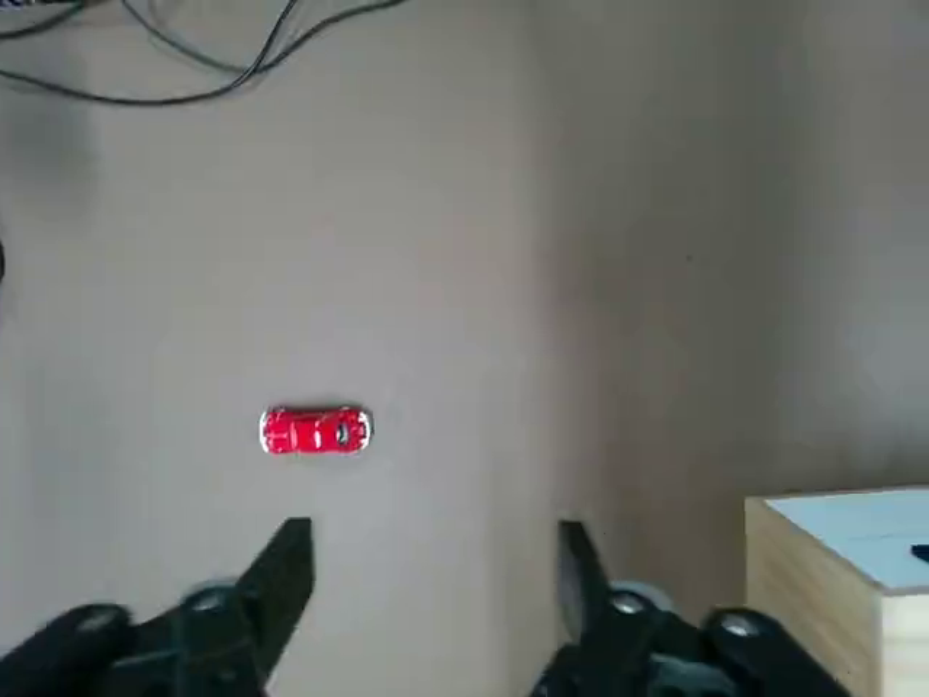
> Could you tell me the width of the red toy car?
42 mm.
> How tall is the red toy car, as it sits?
28 mm.
